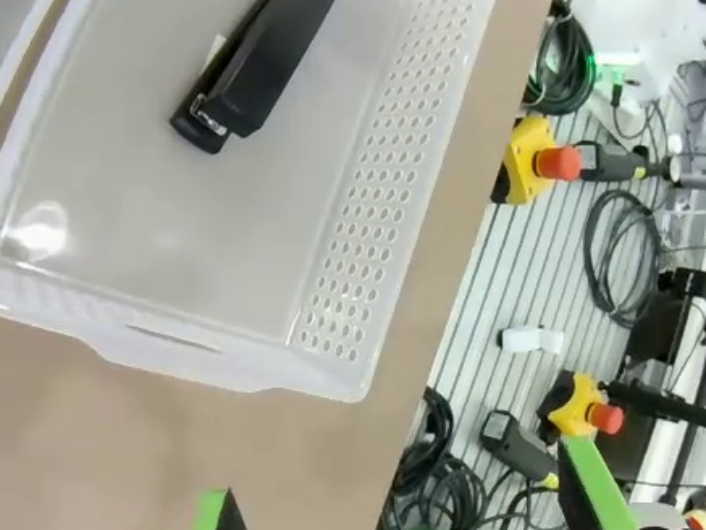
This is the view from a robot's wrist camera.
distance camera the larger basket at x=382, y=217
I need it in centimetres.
34.2 cm
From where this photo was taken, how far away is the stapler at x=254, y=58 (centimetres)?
27.8 cm
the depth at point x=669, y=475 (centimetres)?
83.4 cm
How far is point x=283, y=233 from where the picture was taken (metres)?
0.356 m
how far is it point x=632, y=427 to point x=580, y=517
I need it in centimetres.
83.2 cm
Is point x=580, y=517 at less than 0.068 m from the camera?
no
